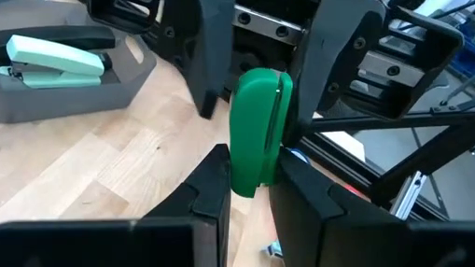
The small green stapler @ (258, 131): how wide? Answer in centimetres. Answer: 1.6 cm
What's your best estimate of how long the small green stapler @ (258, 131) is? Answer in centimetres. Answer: 4.1 cm
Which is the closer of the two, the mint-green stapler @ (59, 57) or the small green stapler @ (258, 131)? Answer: The small green stapler
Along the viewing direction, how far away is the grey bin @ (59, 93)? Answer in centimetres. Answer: 33.6 cm
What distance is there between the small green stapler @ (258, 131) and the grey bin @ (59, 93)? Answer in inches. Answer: 12.3 in
